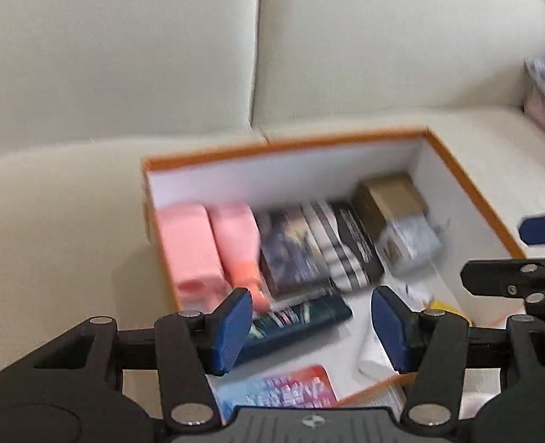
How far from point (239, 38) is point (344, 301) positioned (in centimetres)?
36.9

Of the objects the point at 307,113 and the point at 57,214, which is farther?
the point at 307,113

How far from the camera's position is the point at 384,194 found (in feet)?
1.322

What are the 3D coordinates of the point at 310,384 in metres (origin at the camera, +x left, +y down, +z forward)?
(-0.028, 0.133, 0.310)

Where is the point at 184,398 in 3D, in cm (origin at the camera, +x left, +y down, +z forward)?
(1.7, 3.3, 6.9)

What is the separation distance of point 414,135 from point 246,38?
27.0cm

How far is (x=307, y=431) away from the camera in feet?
0.192

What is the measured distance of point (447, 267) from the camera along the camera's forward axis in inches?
15.49

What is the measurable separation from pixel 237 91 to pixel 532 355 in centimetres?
52.7

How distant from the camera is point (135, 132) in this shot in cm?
51.0

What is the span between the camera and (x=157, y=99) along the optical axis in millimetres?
502

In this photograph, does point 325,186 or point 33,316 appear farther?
point 325,186

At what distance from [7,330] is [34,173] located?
194mm

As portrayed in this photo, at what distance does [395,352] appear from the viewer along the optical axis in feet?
0.337

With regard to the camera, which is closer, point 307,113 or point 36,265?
point 36,265

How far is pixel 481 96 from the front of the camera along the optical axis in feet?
2.384

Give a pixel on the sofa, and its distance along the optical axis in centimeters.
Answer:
(67, 55), 42.8 centimeters

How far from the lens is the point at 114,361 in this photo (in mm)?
84
